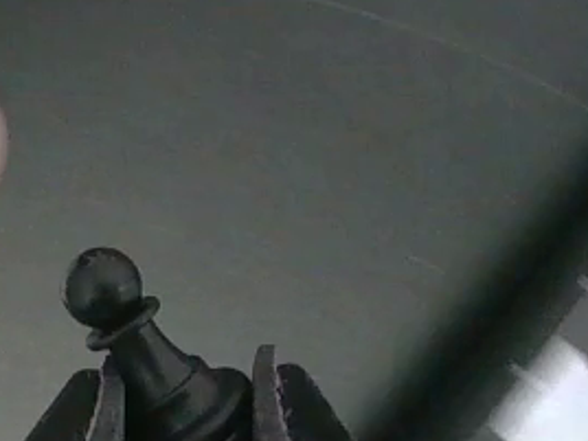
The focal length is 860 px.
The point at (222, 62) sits 206 mm from the camera.
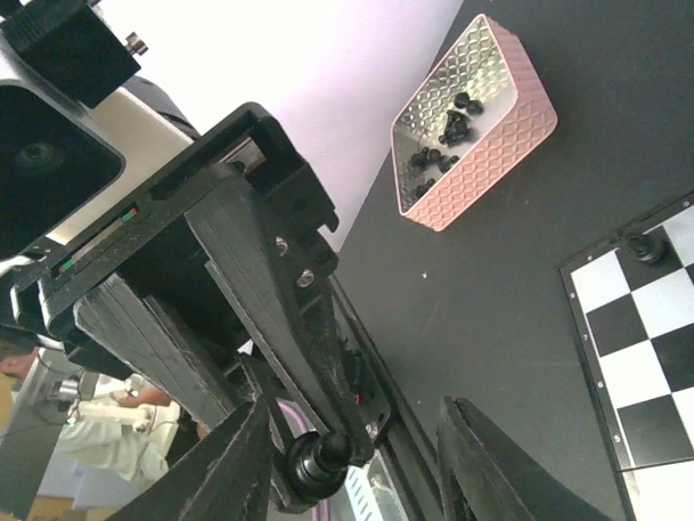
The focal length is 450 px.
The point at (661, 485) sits 226 mm from the camera.
